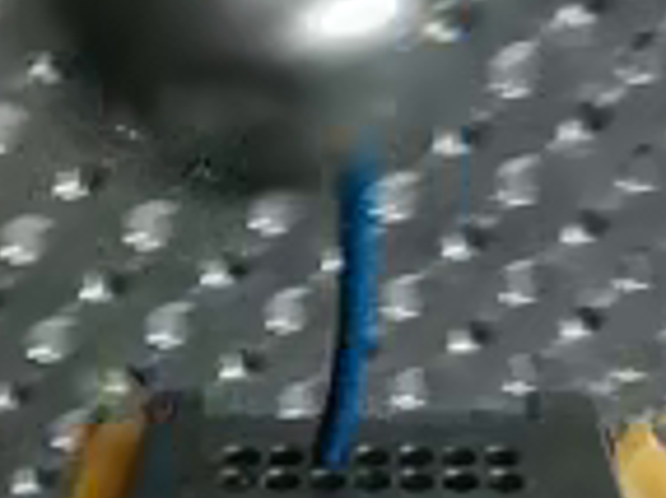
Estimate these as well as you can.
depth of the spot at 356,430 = 12 cm
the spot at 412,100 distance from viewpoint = 22 cm
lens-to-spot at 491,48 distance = 21 cm
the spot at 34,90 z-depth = 21 cm
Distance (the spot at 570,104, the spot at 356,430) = 11 cm
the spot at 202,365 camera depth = 24 cm
